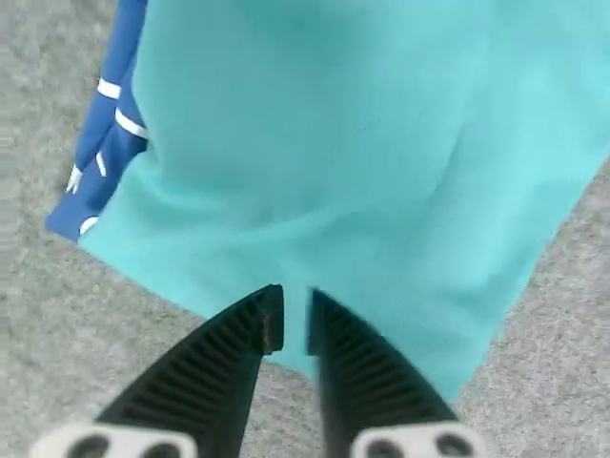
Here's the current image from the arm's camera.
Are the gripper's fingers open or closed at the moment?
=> The gripper is slightly open, with a narrow gap between its two fingertips.
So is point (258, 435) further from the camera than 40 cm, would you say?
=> No
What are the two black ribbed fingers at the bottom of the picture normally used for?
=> They are normally used for gripping and picking things up.
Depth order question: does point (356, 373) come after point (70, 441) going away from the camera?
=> Yes
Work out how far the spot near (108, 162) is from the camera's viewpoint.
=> 16 cm
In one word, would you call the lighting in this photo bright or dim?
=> Bright
